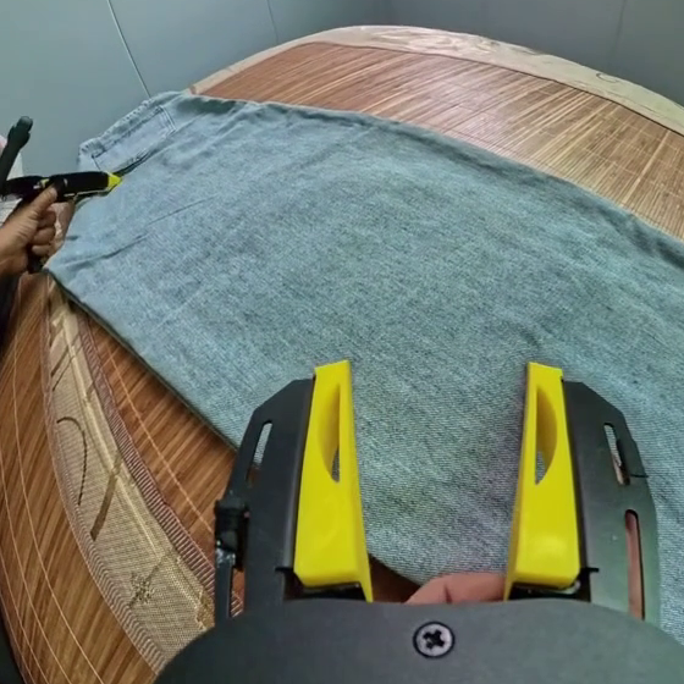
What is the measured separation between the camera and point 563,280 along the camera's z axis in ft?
0.634

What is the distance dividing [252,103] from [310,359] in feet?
1.680

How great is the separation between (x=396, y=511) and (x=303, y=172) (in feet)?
1.041

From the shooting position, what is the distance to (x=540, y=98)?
356 mm

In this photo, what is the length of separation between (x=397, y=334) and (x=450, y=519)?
112 millimetres

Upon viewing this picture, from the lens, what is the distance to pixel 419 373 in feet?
0.619

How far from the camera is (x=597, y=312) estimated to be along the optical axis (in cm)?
17.5

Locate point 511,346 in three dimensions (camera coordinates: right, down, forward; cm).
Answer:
(9.8, 0.1, 18.1)

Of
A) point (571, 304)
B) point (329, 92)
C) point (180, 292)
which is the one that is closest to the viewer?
point (571, 304)

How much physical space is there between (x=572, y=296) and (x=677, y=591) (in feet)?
0.632

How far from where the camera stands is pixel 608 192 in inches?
9.24

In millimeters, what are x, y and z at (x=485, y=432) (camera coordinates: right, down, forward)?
(73, 47, 160)

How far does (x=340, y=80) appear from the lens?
19.90 inches

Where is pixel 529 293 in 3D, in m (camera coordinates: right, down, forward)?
(0.119, -0.034, 0.196)

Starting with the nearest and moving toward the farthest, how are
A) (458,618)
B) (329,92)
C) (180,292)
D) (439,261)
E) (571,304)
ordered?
(458,618), (571,304), (439,261), (180,292), (329,92)

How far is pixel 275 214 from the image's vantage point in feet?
0.995

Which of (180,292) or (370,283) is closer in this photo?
(370,283)

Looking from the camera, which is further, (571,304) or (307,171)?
(307,171)

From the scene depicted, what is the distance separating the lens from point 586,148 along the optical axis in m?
0.277

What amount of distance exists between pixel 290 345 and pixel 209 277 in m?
0.113

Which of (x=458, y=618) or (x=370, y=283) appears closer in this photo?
(x=458, y=618)

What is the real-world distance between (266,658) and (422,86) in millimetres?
593

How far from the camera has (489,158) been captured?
273 mm
